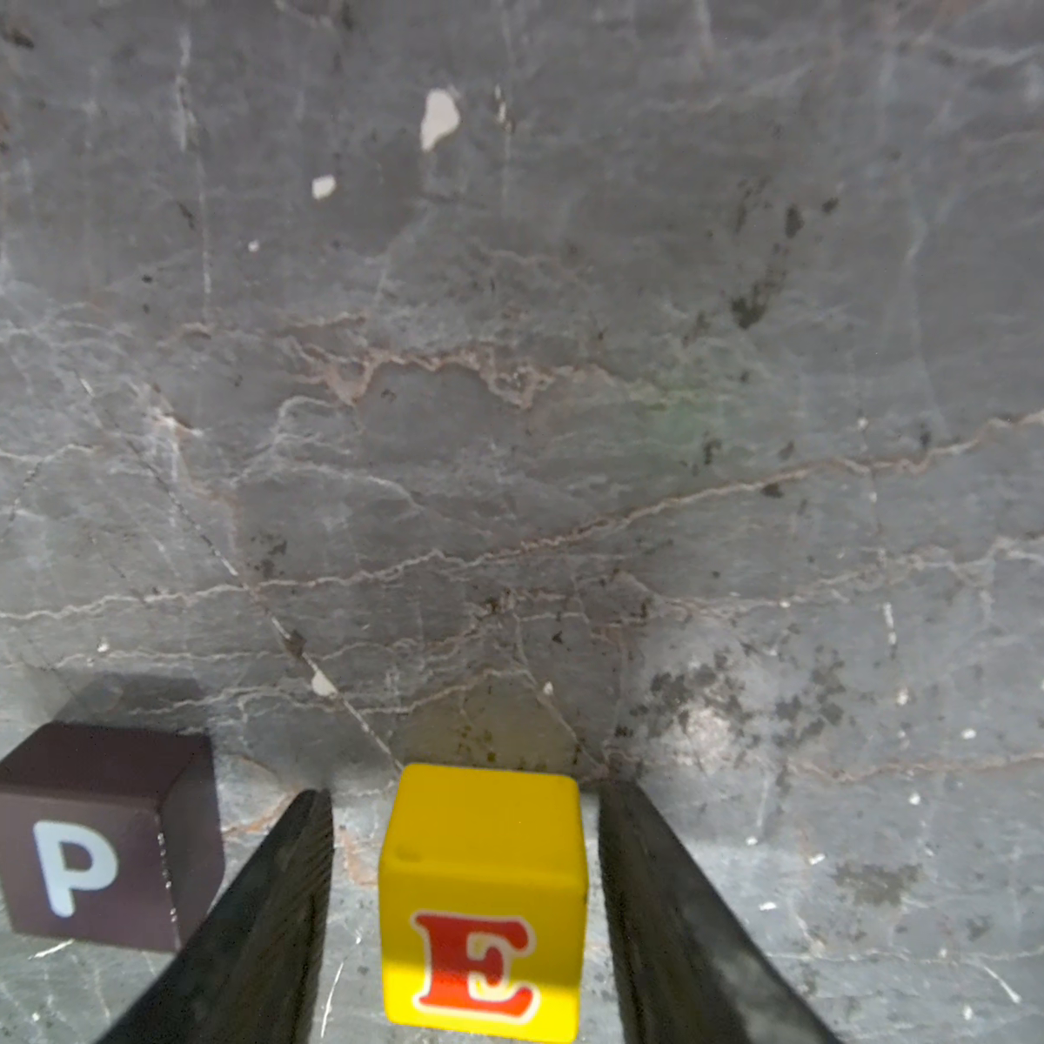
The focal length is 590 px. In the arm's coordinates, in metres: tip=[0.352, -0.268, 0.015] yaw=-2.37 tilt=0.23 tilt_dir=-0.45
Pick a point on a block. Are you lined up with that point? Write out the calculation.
Block: pixel (485, 853)
Spot straight below the gripper: (465, 828)
Gap right in the picture ≈ 0.003 m
Gap up in the picture ≈ 0.008 m (as if seen from straight overhead; perspective puts the point's pixel below the landing spot)
Picture right, in the arm's axes = (cos(yaw), sin(yaw)) = (cos(-2.37), sin(-2.37)) = (-0.717, -0.697)
Picture up, in the arm's axes = (-sin(yaw), cos(yaw)) = (0.697, -0.717)
Move = gap right × picture right + gap up × picture up = 0.003 × (-0.717, -0.697) + 0.008 × (0.697, -0.717) = (0.003, -0.008) m
Goal = tip + move = (0.352, -0.268) + (0.003, -0.008) = (0.355, -0.276) m
Length of the move = √(0.003² + (-0.008)²) = 0.009 m
Lined up (within 0.02 m)? 0.009 < 0.02, so yes
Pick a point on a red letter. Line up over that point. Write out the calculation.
Red letter: pixel (468, 944)
Spot straight below the gripper: (465, 828)
Gap right in the picture ≈ 0.001 m
Gap up in the picture ≈ -0.004 m
Picture right, in the arm's axes = (cos(yaw), sin(yaw)) = (cos(-2.37), sin(-2.37)) = (-0.717, -0.697)
Picture up, in the arm's axes = (-sin(yaw), cos(yaw)) = (0.697, -0.717)
Move = gap right × picture right + gap up × picture up = 0.001 × (-0.717, -0.697) + (-0.004) × (0.697, -0.717) = (-0.004, 0.002) m
Goal = tip + move = (0.352, -0.268) + (-0.004, 0.002) = (0.348, -0.266) m
Length of the move = √((-0.004)² + 0.002²) = 0.004 m
Lined up to begin with (within 0.02 m)? 0.004 < 0.02, so yes
